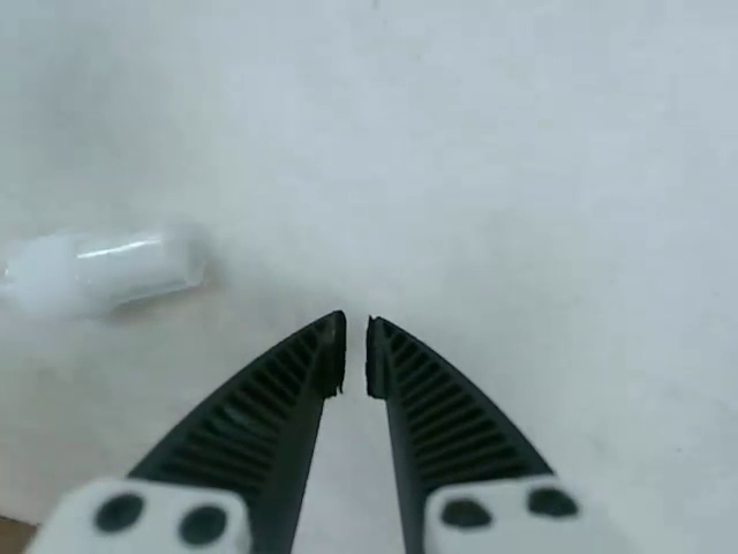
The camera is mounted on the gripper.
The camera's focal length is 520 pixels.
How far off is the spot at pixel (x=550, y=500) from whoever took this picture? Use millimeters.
79 mm

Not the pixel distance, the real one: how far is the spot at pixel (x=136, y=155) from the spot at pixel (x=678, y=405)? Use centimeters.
17.5 cm

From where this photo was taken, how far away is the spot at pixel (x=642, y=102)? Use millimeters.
124 mm

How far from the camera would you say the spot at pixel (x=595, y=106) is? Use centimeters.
12.3 cm

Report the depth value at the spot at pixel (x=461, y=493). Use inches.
3.1 in

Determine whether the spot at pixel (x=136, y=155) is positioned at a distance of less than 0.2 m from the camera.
Yes

